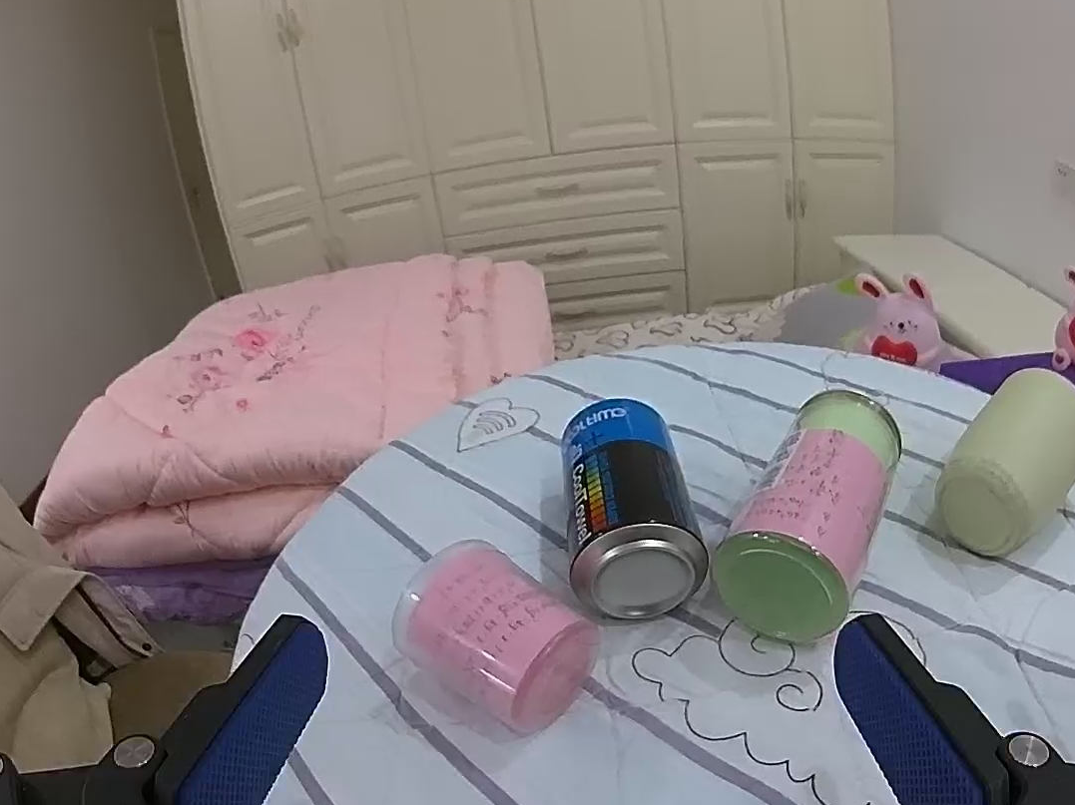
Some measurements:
the blue-and-black can est. width: 6 centimetres
the pink cup at pixel (476,621) longest visible dimension: 8 centimetres
